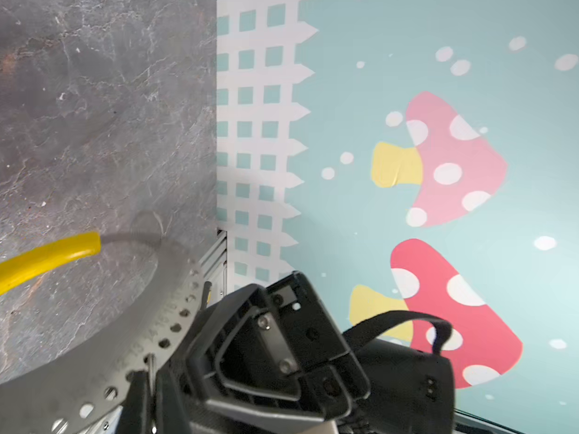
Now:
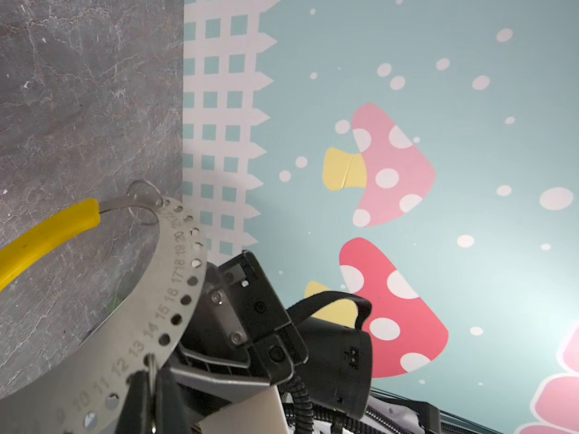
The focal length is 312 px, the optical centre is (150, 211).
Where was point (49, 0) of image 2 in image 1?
[82, 9]
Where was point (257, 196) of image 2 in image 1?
[297, 195]
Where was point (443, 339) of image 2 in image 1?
[515, 351]
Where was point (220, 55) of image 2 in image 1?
[256, 47]
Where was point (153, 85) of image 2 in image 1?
[186, 85]
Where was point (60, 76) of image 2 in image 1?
[94, 84]
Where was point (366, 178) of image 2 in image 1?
[422, 174]
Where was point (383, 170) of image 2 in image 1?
[443, 165]
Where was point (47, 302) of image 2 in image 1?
[85, 310]
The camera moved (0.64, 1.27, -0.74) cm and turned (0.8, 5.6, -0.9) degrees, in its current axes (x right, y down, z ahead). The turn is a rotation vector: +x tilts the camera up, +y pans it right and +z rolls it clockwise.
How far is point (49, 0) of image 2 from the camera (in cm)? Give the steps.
Same point in image 1: (82, 9)
Lens distortion: small, but non-square pixels can throw off triangulation
Depth by eye ≈ 29.9 cm
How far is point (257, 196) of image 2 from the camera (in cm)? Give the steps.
Same point in image 1: (297, 195)
Lens distortion: small
With the camera's turn undone = (297, 195) rotated by (-0.8, -5.6, 0.9) degrees = (261, 202)
Parallax in y = 202 - 196 = 6 px, too small to triangulate
Depth by eye ≈ 64.2 cm
